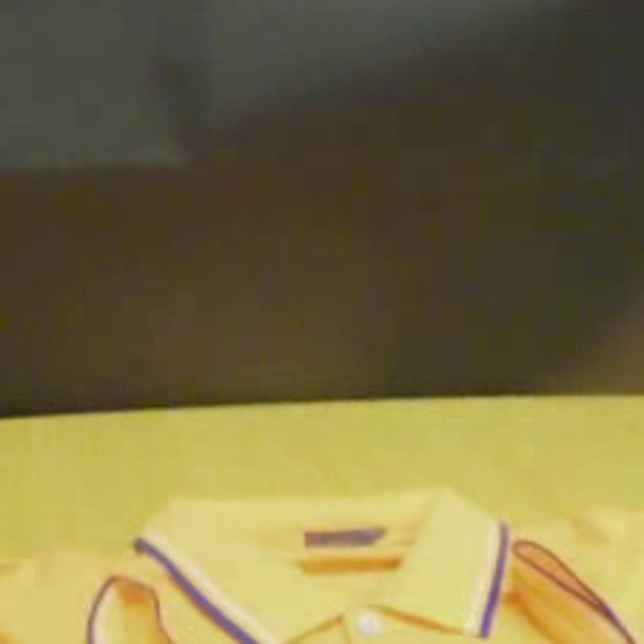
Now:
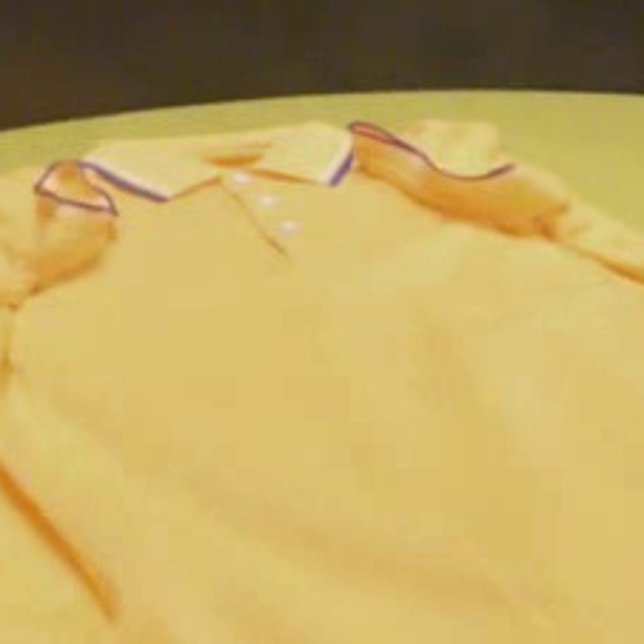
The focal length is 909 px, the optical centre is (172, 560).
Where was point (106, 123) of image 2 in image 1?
[168, 416]
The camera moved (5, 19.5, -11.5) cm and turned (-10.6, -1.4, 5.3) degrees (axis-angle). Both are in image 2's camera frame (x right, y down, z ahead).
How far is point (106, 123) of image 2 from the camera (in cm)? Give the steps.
Match in image 1: (168, 416)
Lens distortion: too large to triangulate
Depth ≈ 66.8 cm
